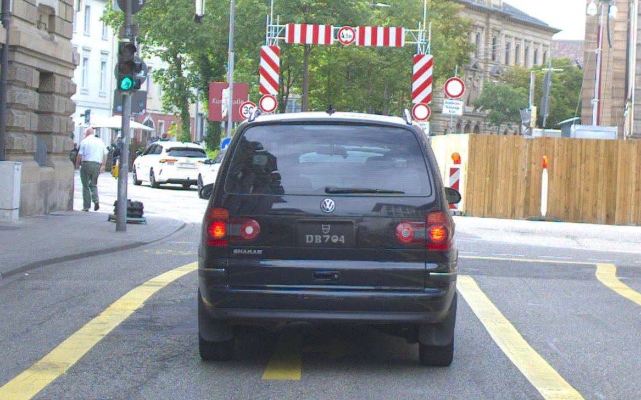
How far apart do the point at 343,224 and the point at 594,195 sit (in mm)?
32928

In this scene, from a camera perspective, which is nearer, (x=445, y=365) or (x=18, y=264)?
(x=445, y=365)

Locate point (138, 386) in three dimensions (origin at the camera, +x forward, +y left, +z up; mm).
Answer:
(11794, 1139, -1160)

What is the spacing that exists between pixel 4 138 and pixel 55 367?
18.7 m

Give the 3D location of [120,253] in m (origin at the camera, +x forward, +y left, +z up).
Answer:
(25.47, 2.70, -0.72)

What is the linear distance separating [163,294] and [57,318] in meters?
2.72

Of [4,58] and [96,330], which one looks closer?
[96,330]

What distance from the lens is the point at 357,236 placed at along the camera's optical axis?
1199 centimetres

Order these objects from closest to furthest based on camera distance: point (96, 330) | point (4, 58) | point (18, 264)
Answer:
point (96, 330), point (18, 264), point (4, 58)

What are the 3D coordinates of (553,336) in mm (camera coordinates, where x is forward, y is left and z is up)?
(15635, -1931, -1121)

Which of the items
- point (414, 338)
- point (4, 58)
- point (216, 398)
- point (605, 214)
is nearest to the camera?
point (216, 398)

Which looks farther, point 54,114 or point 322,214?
point 54,114

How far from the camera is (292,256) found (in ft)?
39.5

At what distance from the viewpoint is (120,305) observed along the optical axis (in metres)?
17.3

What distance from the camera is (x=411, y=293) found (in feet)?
39.5

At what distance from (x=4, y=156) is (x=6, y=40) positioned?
1.93 metres

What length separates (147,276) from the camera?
20878mm

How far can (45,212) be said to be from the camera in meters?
33.6

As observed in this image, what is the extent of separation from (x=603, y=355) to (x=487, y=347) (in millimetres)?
892

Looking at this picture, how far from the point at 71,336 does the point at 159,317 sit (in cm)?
196

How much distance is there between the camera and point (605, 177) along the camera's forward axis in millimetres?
44176

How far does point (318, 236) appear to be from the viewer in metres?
12.0

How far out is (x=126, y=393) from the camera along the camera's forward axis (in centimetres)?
1138
